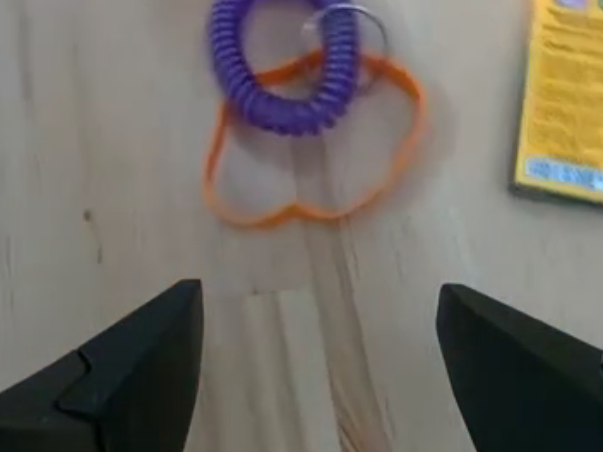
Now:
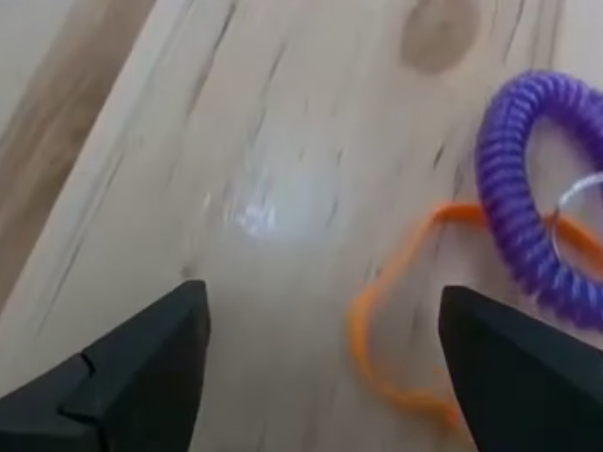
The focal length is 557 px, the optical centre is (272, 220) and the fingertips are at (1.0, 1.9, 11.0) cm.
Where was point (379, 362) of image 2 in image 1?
[238, 210]
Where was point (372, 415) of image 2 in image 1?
[250, 239]
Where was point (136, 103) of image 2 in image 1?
out of view
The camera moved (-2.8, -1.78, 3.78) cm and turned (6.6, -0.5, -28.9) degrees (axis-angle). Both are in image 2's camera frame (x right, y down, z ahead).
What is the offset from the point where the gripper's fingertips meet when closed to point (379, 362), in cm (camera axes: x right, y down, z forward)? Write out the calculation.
Match in image 1: (238, 210)
Lens distortion: small
Corrected for the turn = (238, 210) rotated by (-6.6, 0.5, 28.9) degrees = (236, 258)
Disparity in x = 236 - 379 = -143 px
Pixels from centre = 236 - 272 = -36 px
Depth = (focal length × move right - pixels from centre × move ahead) / disparity = (557 × (-2.8) - (-36) × 3.78) / (-143) = (-1559.6 - (-136.08)) / (-143) = -1423.52 / (-143) = 10.0 cm
Right of the camera = (x - centre x) × depth / focal length = (379 - 272) × 10.0 / 557 = 1.9 cm
Down from the camera = (y - centre y) × depth / focal length = (362 - 220) × 10.0 / 557 = 2.5 cm
Offset = (right, down, depth) - fingertips = (1.9, 2.5, 10.0) - (1.0, 1.9, 11.0) = (0.9, 0.6, -1.0) cm
Would closing now pinch that exact spot? yes
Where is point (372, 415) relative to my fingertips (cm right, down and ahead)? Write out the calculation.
Match in image 1: (250, 239)
Lens distortion: small
Corrected for the turn = (250, 239) rotated by (-6.6, 0.5, 28.9) degrees = (232, 289)
Disparity in x = 232 - 372 = -140 px
Pixels from centre = 232 - 272 = -40 px
Depth = (focal length × move right - pixels from centre × move ahead) / disparity = (557 × (-2.8) - (-40) × 3.78) / (-140) = (-1559.6 - (-151.2)) / (-140) = -1408.4 / (-140) = 10.1 cm
Right of the camera = (x - centre x) × depth / focal length = (372 - 272) × 10.1 / 557 = 1.8 cm
Down from the camera = (y - centre y) × depth / focal length = (415 - 220) × 10.1 / 557 = 3.5 cm
Offset = (right, down, depth) - fingertips = (1.8, 3.5, 10.1) - (1.0, 1.9, 11.0) = (0.8, 1.6, -0.9) cm
Would closing now pinch that exact spot? maybe
